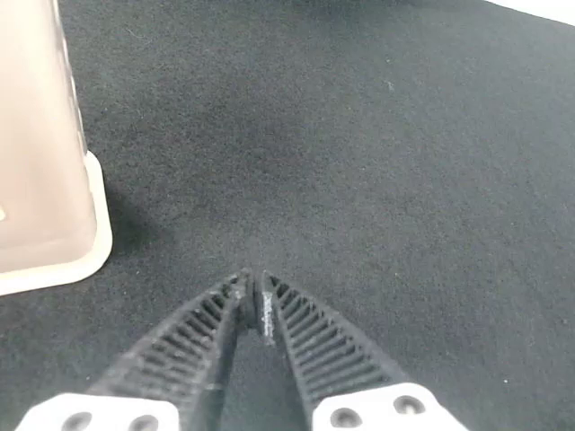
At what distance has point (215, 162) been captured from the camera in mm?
220

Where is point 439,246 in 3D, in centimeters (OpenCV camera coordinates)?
(9.0, 2.1, 23.4)

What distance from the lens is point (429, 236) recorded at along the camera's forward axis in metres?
0.237

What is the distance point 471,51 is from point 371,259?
21.5 cm

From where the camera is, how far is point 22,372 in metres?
0.153

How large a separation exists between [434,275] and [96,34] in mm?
234

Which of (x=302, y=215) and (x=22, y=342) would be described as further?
(x=302, y=215)

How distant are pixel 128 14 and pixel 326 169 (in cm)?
15.3

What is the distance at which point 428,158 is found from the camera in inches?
10.44

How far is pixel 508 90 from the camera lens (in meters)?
0.318

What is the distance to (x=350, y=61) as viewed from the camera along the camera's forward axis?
0.938 ft

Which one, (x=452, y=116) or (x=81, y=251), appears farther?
(x=452, y=116)

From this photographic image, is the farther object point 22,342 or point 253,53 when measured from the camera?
point 253,53

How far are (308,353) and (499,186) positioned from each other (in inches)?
9.02

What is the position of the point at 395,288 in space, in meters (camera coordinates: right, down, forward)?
(0.059, 0.041, 0.212)

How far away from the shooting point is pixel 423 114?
0.282m

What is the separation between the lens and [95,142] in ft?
0.671

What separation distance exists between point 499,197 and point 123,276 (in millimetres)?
228

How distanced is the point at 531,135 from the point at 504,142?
0.090ft

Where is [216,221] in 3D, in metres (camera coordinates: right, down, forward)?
(-0.033, 0.006, 0.202)

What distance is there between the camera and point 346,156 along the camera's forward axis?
248 millimetres
